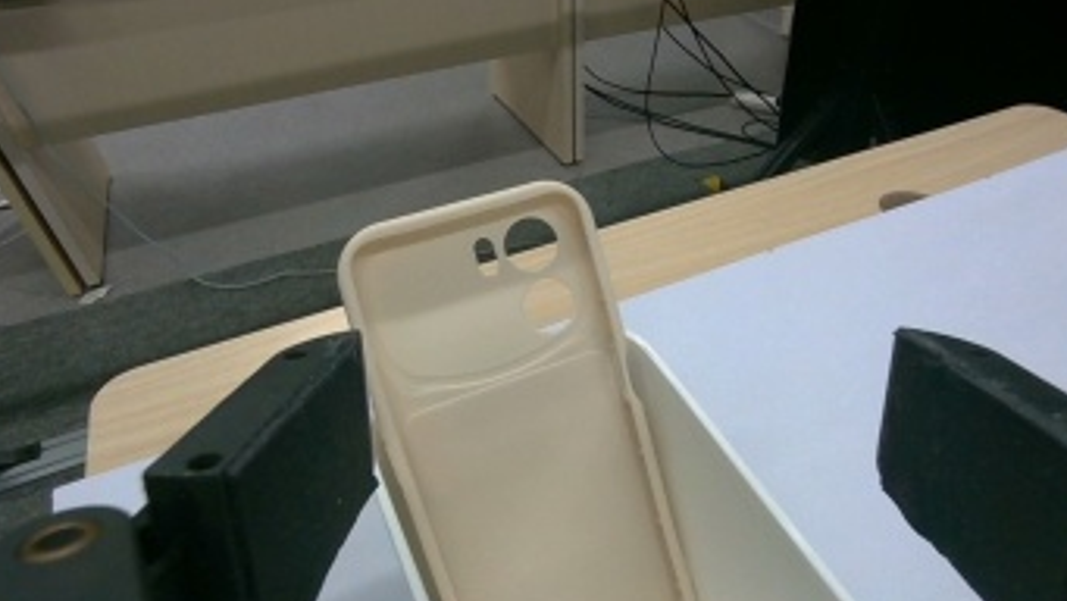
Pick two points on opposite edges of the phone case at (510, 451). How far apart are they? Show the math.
Actual size: about 8.6 cm
Edges: (388, 484), (642, 416)
Apparent size = sqrt((642 - 388)^2 + (484 - 416)^2) = 263 px
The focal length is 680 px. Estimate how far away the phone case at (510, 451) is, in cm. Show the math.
Depth = focal length * actual size / apparent size = 680 * 8.6 / 263 = 22.2 cm
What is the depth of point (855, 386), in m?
0.345
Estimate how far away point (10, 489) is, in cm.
110.2
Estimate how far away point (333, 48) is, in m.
1.464
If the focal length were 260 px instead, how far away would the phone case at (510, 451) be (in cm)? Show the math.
Depth = focal length * actual size / apparent size = 260 * 8.6 / 263 = 8.5 cm
